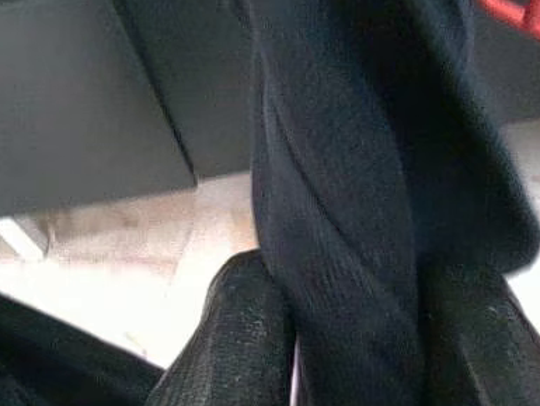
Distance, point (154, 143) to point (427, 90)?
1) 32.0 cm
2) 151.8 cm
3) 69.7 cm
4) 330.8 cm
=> 3)
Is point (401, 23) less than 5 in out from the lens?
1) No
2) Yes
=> 2)
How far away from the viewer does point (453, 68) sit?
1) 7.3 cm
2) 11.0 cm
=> 1)
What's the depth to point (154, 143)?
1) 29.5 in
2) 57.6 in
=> 1)
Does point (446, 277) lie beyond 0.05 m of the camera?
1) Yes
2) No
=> 1)
